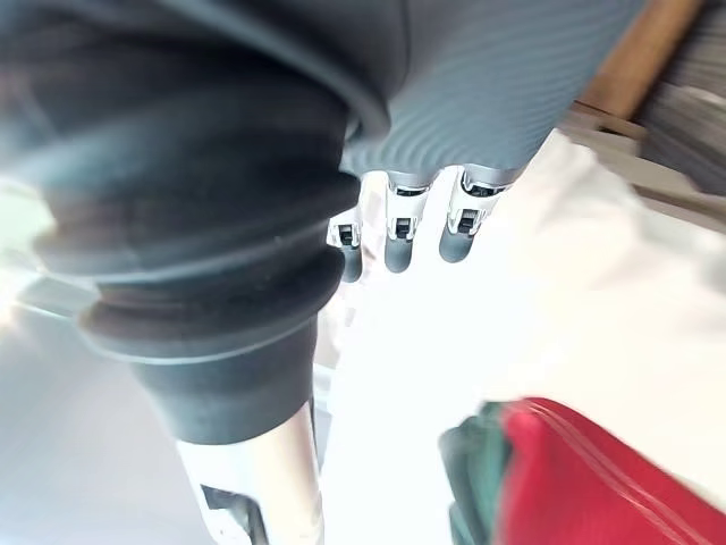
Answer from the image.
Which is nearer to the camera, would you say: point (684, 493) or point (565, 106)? point (565, 106)
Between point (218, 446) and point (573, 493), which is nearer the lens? point (218, 446)
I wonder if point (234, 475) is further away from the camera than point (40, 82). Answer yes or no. yes
